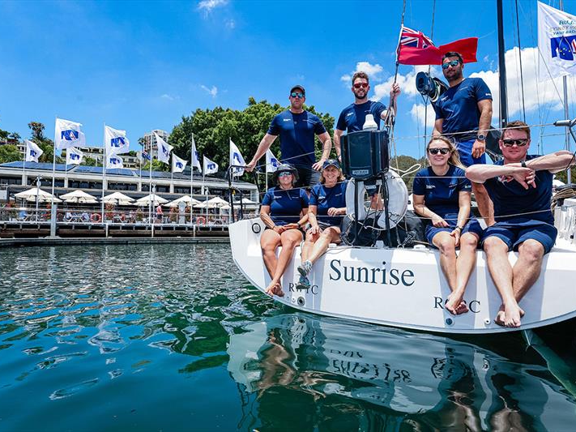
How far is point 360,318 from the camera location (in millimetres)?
3707

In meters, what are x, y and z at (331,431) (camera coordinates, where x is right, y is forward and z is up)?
(0.23, 2.06, -1.13)

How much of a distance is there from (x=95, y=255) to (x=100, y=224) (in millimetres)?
12291

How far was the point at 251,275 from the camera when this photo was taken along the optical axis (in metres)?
4.72

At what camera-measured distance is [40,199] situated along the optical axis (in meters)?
29.6

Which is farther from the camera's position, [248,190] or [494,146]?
[248,190]

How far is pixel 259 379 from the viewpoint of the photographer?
2.75 meters

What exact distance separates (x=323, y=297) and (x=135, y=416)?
2.13m

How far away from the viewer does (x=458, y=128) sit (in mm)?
4165

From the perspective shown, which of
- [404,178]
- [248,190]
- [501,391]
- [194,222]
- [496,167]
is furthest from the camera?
[248,190]

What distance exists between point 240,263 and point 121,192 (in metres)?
34.9

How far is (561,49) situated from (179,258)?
12748 millimetres

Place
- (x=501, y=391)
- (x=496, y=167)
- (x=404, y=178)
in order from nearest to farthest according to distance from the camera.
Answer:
(x=501, y=391)
(x=496, y=167)
(x=404, y=178)

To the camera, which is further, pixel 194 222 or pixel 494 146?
pixel 194 222

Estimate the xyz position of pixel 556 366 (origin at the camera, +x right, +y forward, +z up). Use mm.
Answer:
(2025, 2891, -1134)

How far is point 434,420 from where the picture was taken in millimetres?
2144

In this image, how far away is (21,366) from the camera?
3.05 m

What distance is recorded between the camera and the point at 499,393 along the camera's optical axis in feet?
8.07

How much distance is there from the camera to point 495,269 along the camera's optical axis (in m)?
2.88

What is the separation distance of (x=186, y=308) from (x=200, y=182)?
35.8m

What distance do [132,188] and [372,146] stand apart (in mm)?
40155

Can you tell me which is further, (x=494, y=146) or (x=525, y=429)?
(x=494, y=146)

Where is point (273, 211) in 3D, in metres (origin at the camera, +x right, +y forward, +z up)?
(-0.18, 4.93, 0.05)
